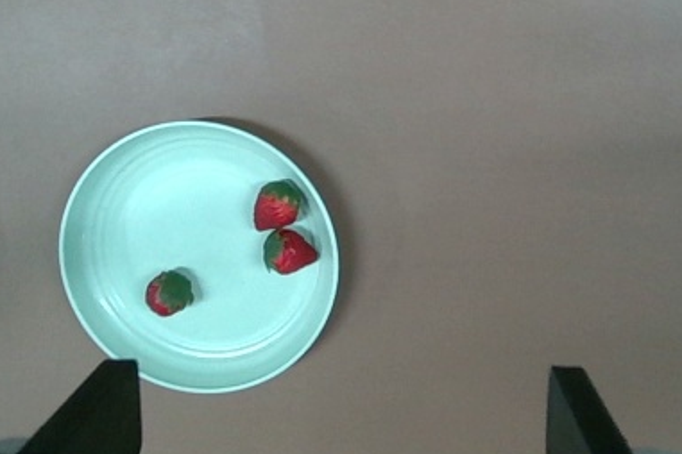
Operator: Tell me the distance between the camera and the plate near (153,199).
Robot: Roughly 0.497m
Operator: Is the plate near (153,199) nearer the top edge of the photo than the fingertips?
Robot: Yes
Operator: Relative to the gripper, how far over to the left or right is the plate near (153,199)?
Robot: Left: 0.159m
